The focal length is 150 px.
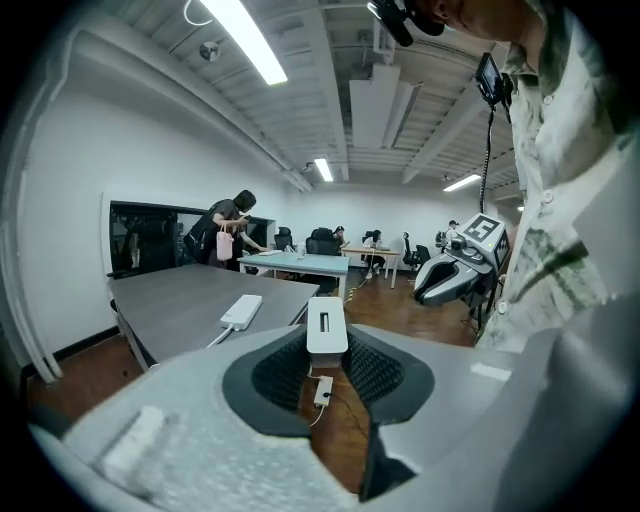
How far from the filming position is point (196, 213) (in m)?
1.79

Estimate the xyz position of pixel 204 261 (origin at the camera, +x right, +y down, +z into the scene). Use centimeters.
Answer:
(-107.9, 6.4, 118.7)

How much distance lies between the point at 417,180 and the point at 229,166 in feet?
14.88

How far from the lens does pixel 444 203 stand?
11.367 feet

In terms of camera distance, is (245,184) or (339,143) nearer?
(339,143)

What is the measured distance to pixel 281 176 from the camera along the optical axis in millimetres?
3815

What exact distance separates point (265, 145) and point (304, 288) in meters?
2.21

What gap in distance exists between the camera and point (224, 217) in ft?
4.11

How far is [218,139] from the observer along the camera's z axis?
5.634 ft

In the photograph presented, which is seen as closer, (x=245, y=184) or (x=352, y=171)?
(x=245, y=184)

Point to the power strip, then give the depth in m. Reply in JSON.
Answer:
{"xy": [241, 312], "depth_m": 0.471}

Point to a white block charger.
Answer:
(325, 323)

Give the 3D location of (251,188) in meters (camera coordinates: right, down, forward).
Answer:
(-1.411, -1.334, 2.740)

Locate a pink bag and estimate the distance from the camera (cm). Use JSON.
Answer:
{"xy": [228, 235], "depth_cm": 125.7}

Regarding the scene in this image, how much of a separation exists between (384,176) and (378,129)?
7.955 ft

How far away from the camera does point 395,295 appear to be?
2473mm

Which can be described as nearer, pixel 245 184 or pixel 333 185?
pixel 245 184

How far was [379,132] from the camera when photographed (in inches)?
66.53

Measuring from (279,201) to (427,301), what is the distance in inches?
167.19

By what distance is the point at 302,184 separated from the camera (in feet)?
12.40
